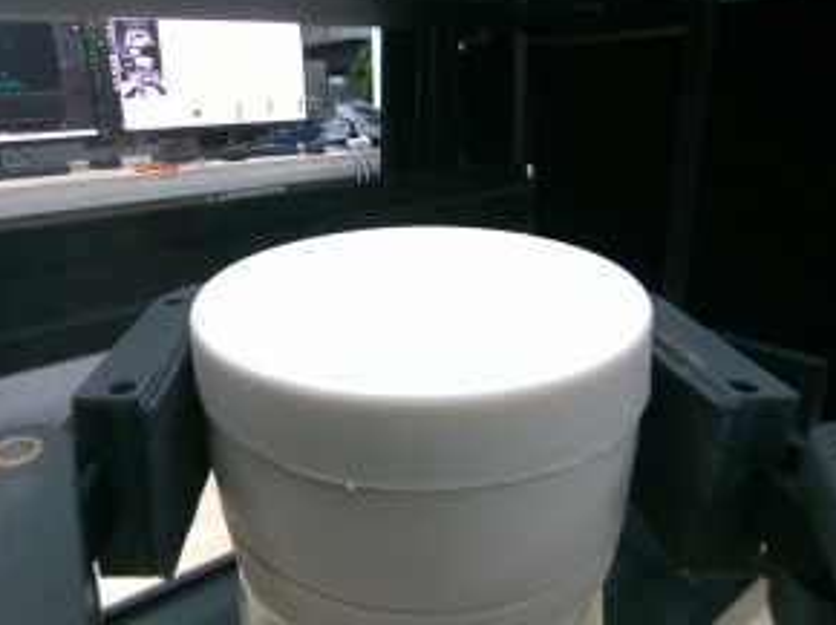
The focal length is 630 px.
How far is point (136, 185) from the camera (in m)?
1.343
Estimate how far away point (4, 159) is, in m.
1.576
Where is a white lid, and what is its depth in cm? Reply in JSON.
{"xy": [425, 355], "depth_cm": 6.3}
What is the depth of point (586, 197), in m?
1.226
